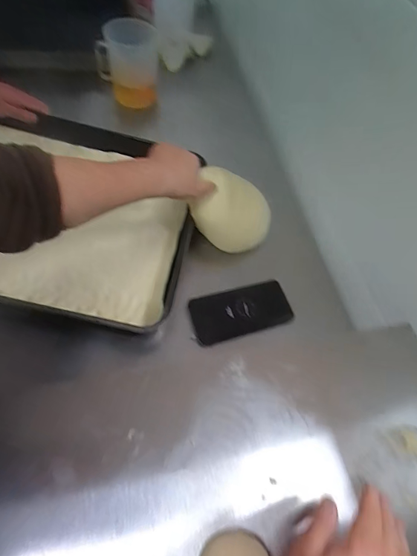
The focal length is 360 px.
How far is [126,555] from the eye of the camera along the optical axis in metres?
0.327

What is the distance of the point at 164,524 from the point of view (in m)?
0.336

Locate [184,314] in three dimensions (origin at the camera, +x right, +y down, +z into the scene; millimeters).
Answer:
(-38, 59, 574)

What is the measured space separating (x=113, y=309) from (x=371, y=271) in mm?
570

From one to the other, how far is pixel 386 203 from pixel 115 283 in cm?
57.8

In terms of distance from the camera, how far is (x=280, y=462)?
371 mm

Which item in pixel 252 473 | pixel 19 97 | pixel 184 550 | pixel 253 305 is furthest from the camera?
pixel 19 97

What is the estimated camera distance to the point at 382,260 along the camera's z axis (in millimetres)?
783

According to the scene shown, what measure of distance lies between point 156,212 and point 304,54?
570mm

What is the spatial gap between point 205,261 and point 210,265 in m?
0.012

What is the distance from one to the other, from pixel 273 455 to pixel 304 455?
1.35 inches

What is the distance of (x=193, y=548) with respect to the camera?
32.5cm

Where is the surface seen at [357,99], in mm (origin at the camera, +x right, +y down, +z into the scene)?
(371, -445, 892)

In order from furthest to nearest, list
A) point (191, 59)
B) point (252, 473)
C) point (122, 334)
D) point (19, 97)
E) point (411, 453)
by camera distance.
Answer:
point (191, 59)
point (19, 97)
point (122, 334)
point (411, 453)
point (252, 473)

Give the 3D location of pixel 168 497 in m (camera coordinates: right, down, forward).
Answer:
(-0.038, 0.212, 0.345)

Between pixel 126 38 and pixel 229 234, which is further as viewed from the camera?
pixel 126 38

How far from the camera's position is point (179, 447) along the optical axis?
0.364 metres

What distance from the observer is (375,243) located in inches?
30.18

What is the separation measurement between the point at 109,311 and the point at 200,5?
1.150 meters

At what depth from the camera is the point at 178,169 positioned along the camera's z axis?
0.508 meters

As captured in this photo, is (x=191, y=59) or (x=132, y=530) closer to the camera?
(x=132, y=530)

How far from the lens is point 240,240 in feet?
2.068

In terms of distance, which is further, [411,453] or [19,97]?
[19,97]
